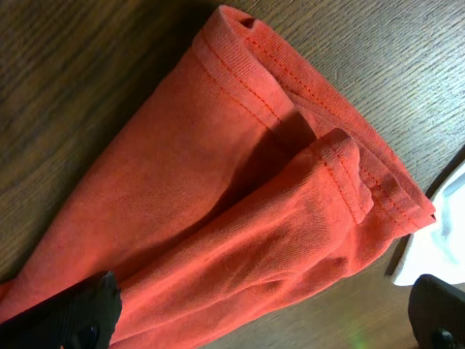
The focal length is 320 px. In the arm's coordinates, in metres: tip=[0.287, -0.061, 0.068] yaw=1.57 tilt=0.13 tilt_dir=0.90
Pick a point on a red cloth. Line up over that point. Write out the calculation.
Red cloth: pixel (246, 195)
Where the gripper would land: (253, 195)
Gap right in the image ≈ -0.003 m
Gap up in the image ≈ -0.005 m
Image right, in the arm's axes = (cos(yaw), sin(yaw)) = (cos(1.57), sin(1.57)) = (0.001, 1.000)
Image up, in the arm's axes = (-sin(yaw), cos(yaw)) = (-1.000, 0.001)
Move = gap right · image right + gap up · image up = -0.003 · (0.001, 1.000) + (-0.005) · (-1.000, 0.001) = (0.005, -0.003) m
Target = tip + move = (0.287, -0.061) + (0.005, -0.003) = (0.292, -0.064) m
Length of the move = √(0.005² + (-0.003)²) = 0.006 m
Lined up already (within 0.02 m)? 0.006 < 0.02, so yes
